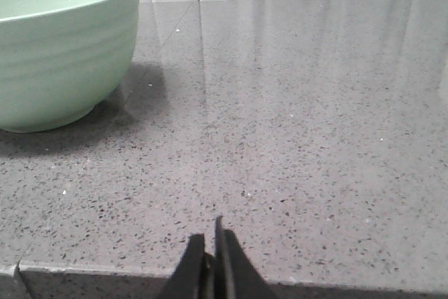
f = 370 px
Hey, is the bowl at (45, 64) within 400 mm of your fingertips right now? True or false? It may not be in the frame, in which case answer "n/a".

True

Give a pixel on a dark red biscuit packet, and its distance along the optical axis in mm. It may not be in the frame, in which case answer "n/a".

n/a

